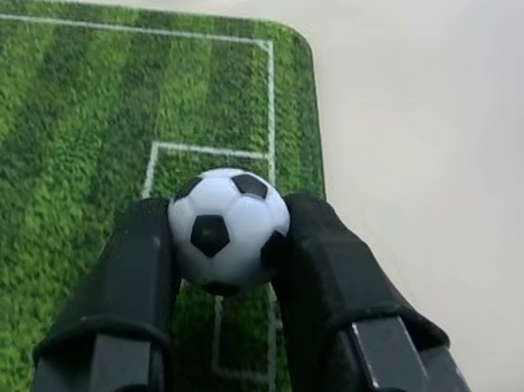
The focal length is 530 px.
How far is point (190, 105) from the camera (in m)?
0.14
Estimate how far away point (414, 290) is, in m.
0.11
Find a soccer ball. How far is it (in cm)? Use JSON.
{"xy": [229, 216], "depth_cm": 8.5}
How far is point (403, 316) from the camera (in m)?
0.07
